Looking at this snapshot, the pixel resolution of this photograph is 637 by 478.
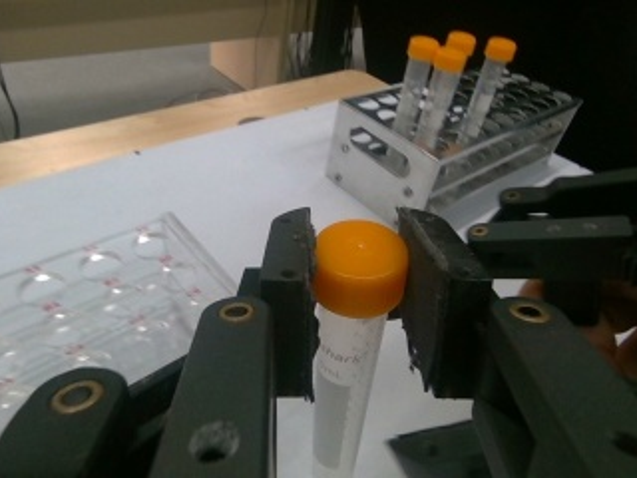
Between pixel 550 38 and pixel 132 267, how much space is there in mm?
1073

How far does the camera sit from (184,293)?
183mm

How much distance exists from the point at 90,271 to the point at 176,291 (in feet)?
0.13

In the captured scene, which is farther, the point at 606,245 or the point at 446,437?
the point at 606,245

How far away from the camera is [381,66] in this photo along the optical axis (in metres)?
1.44

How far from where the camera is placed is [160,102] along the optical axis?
74.68 inches

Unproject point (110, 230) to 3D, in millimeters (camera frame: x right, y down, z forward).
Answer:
(-147, -6, 302)

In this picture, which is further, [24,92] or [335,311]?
[24,92]

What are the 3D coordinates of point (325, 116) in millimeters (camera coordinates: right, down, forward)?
(8, -137, 483)

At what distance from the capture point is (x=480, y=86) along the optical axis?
1.110ft

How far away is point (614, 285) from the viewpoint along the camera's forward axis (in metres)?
0.16

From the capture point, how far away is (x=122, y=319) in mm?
169

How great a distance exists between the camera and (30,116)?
1658mm

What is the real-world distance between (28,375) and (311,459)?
0.423ft

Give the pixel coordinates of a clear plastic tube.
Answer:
(355, 299)

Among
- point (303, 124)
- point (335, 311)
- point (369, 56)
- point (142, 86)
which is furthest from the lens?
point (142, 86)

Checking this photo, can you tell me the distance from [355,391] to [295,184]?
0.932 ft

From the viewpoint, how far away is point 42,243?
0.927 feet
